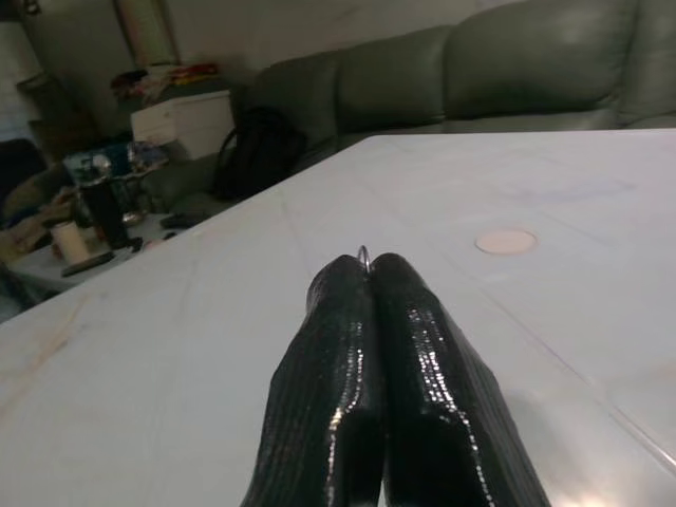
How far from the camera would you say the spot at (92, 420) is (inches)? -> The camera is 9.5 in from the spot at (92, 420).
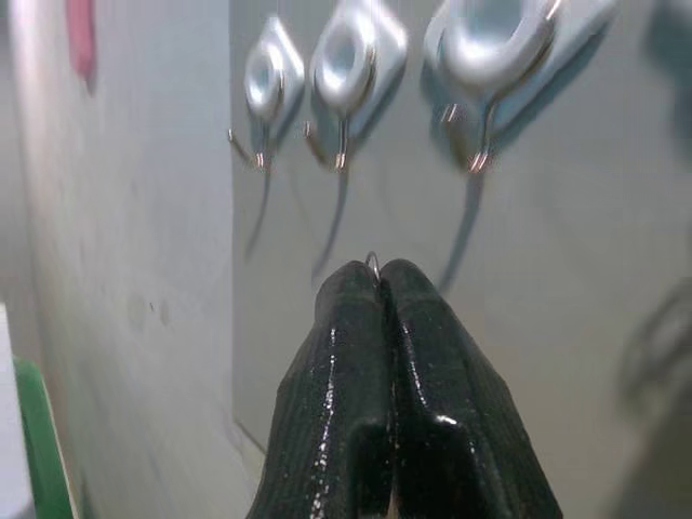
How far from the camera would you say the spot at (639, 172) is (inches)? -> The camera is 3.6 in from the spot at (639, 172).
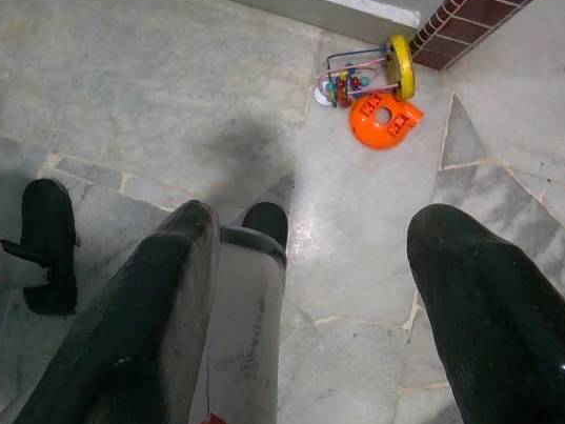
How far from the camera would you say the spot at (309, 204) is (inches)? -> The camera is 24.8 in from the spot at (309, 204).
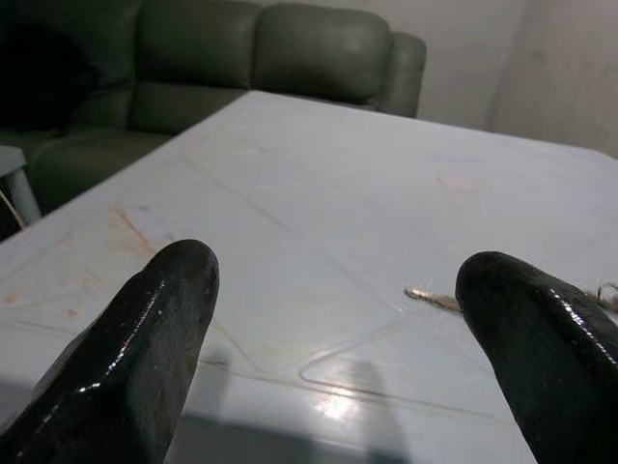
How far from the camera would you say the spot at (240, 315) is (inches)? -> The camera is 9.8 in from the spot at (240, 315).
